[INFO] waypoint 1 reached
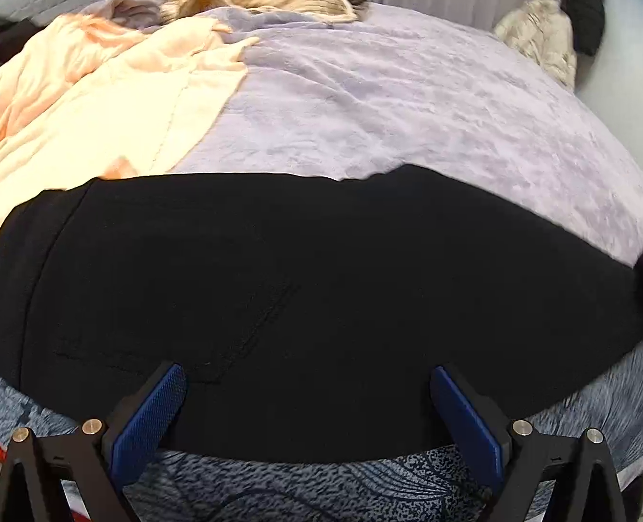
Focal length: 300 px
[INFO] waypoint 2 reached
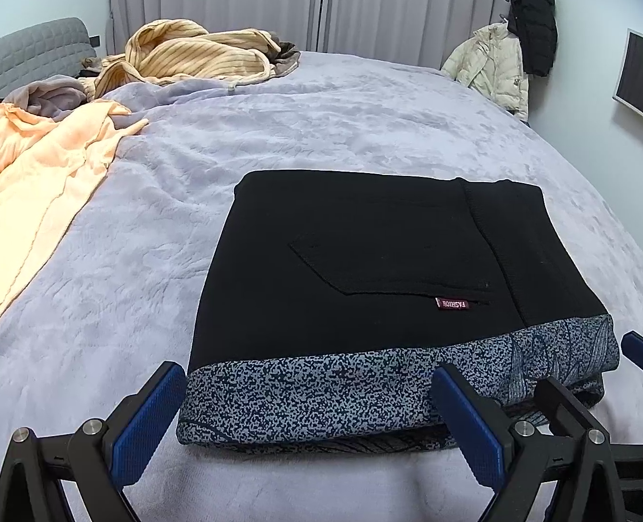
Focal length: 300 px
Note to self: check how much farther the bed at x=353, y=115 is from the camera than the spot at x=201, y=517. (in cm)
36.2

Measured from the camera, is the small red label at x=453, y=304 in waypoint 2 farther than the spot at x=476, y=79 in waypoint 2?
No.

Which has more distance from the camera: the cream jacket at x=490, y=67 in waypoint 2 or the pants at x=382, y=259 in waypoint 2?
cream jacket

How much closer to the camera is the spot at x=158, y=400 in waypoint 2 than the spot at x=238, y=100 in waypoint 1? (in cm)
19.6

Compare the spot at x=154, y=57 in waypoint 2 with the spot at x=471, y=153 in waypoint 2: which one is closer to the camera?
spot at x=471, y=153 in waypoint 2

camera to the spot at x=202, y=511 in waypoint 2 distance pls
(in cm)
9.3

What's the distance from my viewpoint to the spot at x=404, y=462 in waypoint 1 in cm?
9.3

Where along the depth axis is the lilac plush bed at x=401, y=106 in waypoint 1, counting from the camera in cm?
29.2

